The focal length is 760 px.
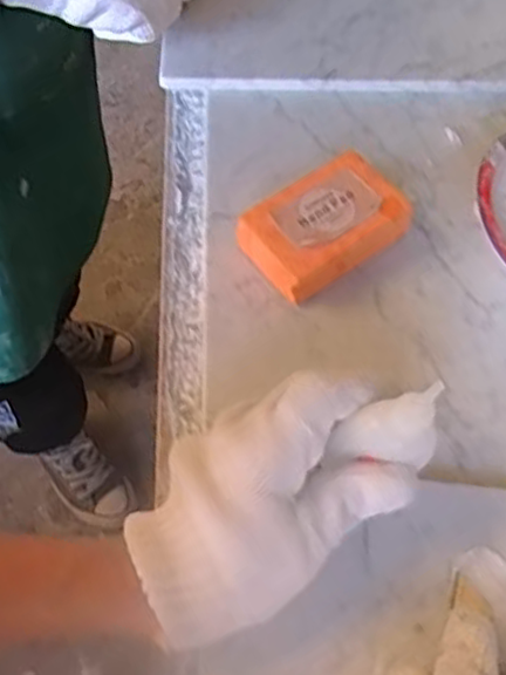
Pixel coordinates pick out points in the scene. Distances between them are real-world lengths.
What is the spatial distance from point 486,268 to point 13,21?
1.232 ft

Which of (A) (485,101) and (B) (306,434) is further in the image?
(A) (485,101)

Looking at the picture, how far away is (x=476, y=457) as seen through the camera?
0.423 metres

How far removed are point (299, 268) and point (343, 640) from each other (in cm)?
19.1

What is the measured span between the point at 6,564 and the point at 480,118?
0.435 meters

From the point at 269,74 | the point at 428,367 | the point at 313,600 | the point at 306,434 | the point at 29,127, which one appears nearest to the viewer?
the point at 306,434

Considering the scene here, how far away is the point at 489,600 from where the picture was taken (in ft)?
1.222

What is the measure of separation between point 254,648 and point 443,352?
0.196 meters

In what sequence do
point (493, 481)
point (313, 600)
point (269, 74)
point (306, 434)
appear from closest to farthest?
point (306, 434)
point (313, 600)
point (493, 481)
point (269, 74)

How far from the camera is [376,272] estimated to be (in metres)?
0.479

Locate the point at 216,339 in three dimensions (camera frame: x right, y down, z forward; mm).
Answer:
(-22, 0, 442)

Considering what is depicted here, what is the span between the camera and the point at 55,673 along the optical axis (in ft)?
3.629

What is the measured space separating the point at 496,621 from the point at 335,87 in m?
0.368

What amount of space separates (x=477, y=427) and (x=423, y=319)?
70mm

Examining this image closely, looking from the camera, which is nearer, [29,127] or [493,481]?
[493,481]

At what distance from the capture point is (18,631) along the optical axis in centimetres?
31.9

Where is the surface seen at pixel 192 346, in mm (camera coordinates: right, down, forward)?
(-36, 5, 453)

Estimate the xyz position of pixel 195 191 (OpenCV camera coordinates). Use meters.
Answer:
(-0.040, -0.100, 0.511)

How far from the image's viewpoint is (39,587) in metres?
0.320

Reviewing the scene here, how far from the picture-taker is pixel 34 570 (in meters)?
0.320

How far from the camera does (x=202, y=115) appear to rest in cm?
54.9

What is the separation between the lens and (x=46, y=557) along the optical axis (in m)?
0.322

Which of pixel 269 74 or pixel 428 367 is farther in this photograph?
pixel 269 74
